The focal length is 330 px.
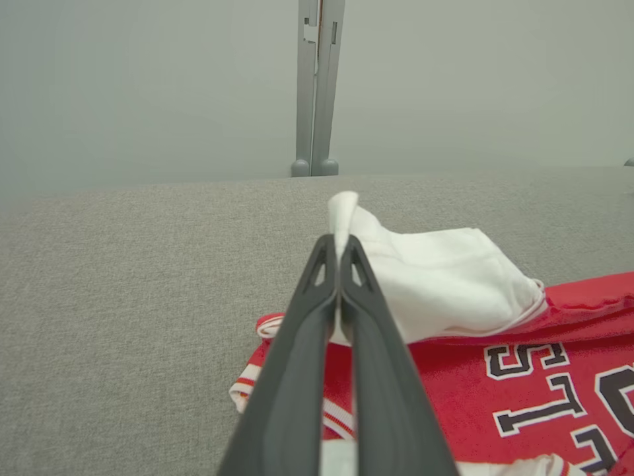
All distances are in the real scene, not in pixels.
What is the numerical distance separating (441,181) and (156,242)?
328 millimetres

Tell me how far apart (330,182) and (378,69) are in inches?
14.12

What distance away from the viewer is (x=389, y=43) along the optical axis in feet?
1.890

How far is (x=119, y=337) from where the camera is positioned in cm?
21.2

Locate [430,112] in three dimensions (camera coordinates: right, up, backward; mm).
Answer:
(246, 272, -677)

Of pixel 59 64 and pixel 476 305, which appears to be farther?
pixel 59 64

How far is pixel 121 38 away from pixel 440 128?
0.630 meters

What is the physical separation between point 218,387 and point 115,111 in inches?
22.86

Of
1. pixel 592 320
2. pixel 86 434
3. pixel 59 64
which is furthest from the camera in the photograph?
pixel 59 64

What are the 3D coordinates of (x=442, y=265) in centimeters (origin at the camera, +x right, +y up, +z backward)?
(5.8, -1.2, -14.6)

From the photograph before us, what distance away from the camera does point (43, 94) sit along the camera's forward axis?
53.4cm

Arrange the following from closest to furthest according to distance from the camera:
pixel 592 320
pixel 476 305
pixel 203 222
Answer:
pixel 476 305 → pixel 592 320 → pixel 203 222

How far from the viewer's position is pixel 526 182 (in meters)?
0.411

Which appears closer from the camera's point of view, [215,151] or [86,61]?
[86,61]

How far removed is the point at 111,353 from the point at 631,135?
123.7 centimetres

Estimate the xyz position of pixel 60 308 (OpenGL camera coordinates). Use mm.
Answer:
(-180, -49, -227)

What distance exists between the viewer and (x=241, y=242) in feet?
0.932

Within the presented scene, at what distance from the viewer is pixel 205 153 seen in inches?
25.73

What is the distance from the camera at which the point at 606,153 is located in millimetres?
850

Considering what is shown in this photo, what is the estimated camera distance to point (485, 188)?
15.38 inches

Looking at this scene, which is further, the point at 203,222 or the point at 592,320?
the point at 203,222

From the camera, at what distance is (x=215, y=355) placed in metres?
0.205

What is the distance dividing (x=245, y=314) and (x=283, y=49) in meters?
0.506
